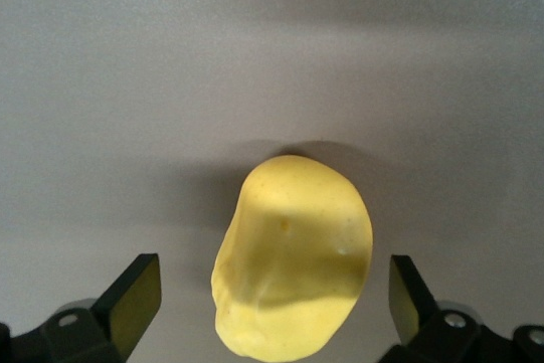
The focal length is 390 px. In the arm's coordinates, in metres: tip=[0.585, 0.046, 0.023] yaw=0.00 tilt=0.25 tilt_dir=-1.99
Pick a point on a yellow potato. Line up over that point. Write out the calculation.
Yellow potato: at (293, 259)
Going straight down, the gripper lands at: (275, 280)
Gap right in the image ≈ 0.011 m
Gap up in the image ≈ 0.025 m
Image right, in the arm's axes = (cos(yaw), sin(yaw)) = (cos(0.00), sin(0.00)) = (1.000, 0.000)
Image up, in the arm's axes = (-sin(yaw), cos(yaw)) = (0.000, 1.000)
Move = gap right × image right + gap up × image up = 0.011 × (1.000, 0.000) + 0.025 × (0.000, 1.000) = (0.011, 0.025) m
Target = tip + move = (0.585, 0.046) + (0.011, 0.025) = (0.596, 0.071) m
Distance to move = √(0.011² + 0.025²) = 0.027 m
Lined up before the move (within 0.02 m)? 0.027 ≥ 0.02, so no
